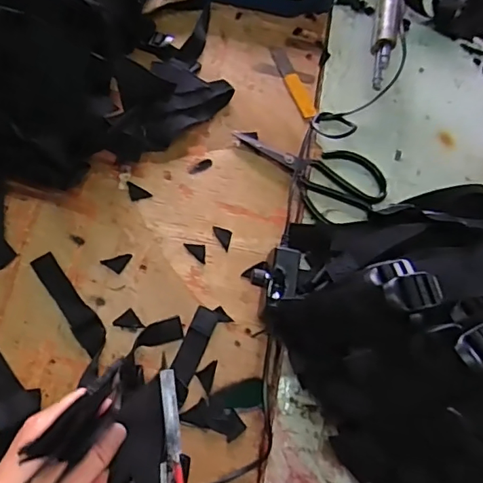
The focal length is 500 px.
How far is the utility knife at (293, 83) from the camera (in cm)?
62.0
